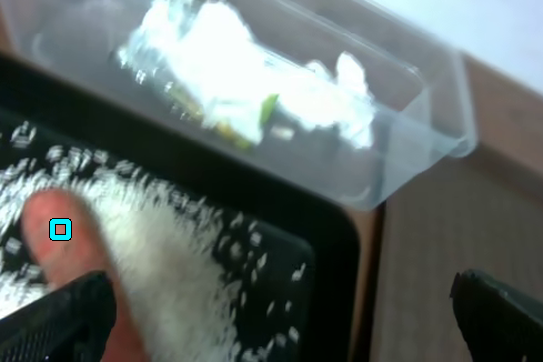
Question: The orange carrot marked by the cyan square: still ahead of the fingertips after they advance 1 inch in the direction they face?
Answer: Yes.

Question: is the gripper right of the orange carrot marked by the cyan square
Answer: Yes.

